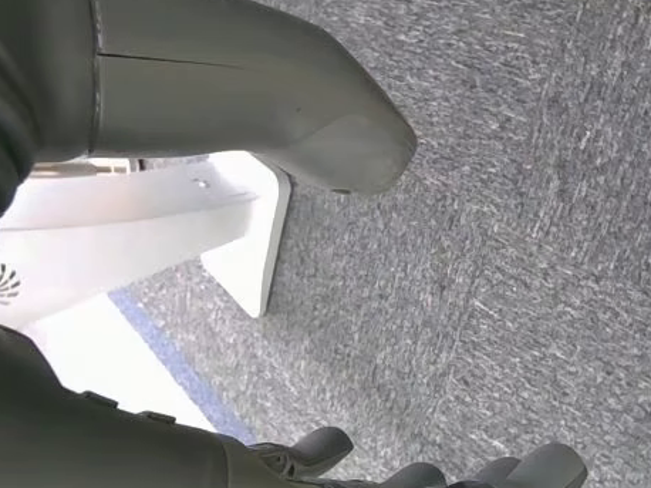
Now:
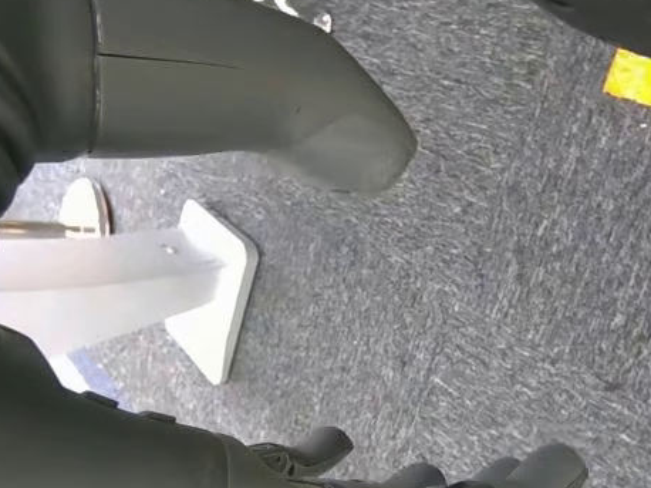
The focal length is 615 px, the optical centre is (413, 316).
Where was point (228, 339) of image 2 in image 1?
[264, 272]
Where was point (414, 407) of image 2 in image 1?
[454, 331]
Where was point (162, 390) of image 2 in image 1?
[202, 326]
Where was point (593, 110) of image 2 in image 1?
[640, 8]
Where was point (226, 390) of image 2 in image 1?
[265, 323]
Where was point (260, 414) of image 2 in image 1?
[300, 345]
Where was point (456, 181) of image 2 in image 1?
[493, 95]
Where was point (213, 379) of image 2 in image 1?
[252, 312]
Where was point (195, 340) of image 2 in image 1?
[231, 275]
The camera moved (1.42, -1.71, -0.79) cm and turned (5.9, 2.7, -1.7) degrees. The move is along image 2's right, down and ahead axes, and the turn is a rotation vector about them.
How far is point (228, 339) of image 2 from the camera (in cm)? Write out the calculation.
In image 1: (264, 272)
Lens distortion: small
With the camera's turn undone = (264, 272) rotated by (-5.9, -2.7, 1.7) degrees = (234, 330)
Shift in y = 330 − 339 = -9 px, too small to triangulate
Estimated depth ≈ 121.0 cm
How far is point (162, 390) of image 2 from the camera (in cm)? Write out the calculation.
In image 1: (202, 326)
Lens distortion: small
With the camera's turn undone = (202, 326) rotated by (-5.9, -2.7, 1.7) degrees = (166, 384)
Shift in y = 384 − 390 = -6 px, too small to triangulate
Estimated depth ≈ 146.6 cm
